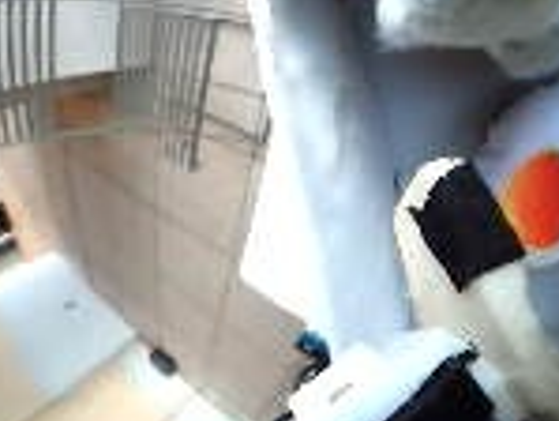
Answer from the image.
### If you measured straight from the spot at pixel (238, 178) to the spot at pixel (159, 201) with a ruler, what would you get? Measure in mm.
656 millimetres.

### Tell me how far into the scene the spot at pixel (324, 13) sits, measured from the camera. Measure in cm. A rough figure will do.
14 centimetres.

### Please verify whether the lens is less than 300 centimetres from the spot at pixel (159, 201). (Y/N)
Y.

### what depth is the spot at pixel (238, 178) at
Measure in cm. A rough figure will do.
131 centimetres.

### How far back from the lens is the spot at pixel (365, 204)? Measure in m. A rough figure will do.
0.16 metres.

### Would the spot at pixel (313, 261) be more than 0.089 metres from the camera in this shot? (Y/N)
Y.

